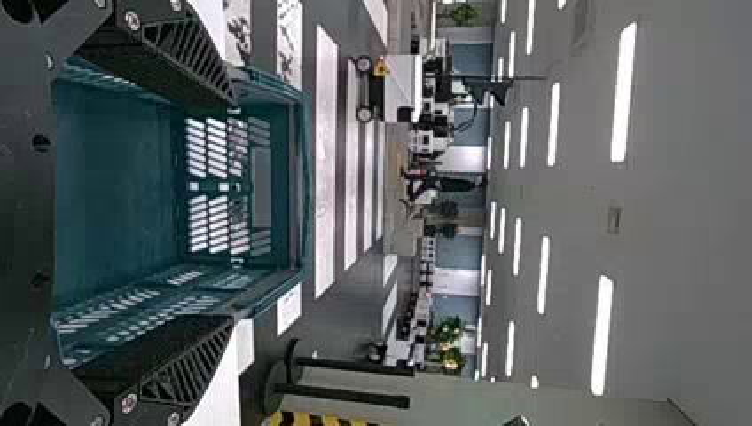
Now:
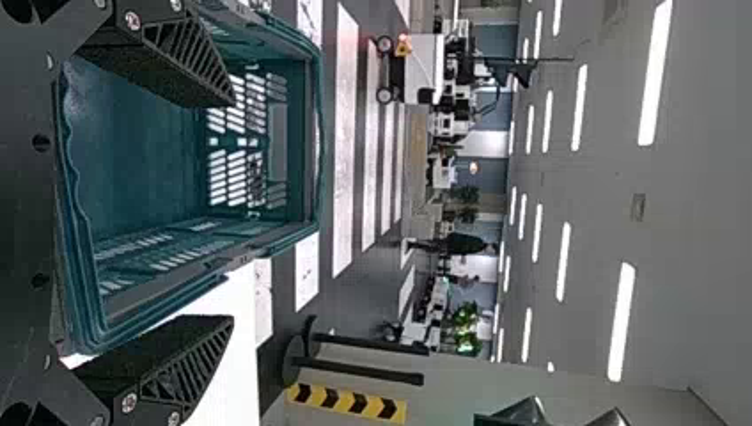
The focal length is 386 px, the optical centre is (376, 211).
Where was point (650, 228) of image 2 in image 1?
[625, 241]
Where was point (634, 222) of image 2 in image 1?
[610, 235]
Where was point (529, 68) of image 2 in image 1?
[504, 87]
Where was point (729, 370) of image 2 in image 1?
[706, 380]
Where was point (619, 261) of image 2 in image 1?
[598, 274]
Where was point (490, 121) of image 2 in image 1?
[468, 136]
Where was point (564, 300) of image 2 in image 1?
[546, 313]
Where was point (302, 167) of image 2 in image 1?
[287, 213]
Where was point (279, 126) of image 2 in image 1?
[262, 171]
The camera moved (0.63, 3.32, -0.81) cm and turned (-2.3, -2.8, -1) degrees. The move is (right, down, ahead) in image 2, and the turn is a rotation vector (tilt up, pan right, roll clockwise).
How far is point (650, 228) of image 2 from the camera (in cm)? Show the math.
In image 1: (625, 241)
Lens distortion: small
Without the rotation = (625, 241) rotated by (2.3, 2.8, 1) degrees = (651, 231)
Shift in y = 231 - 228 = 3 px, too small to triangulate
Estimated depth: about 338.3 cm
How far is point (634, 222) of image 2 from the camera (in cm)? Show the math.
In image 1: (610, 235)
Lens distortion: small
Without the rotation = (610, 235) rotated by (2.3, 2.8, 1) degrees = (636, 224)
Shift in x = 636 - 634 = 2 px, too small to triangulate
Estimated depth: about 370.2 cm
